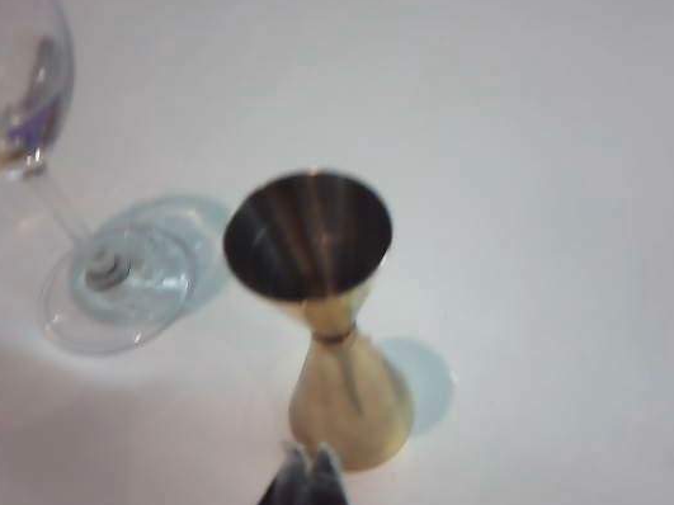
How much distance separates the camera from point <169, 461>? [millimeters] 238 millimeters
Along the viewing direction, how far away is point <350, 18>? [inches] 16.5 inches
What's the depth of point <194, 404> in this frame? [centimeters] 25.1 centimeters
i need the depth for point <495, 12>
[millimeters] 409 millimeters
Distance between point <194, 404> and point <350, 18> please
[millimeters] 298 millimeters
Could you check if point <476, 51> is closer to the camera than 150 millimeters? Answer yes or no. no
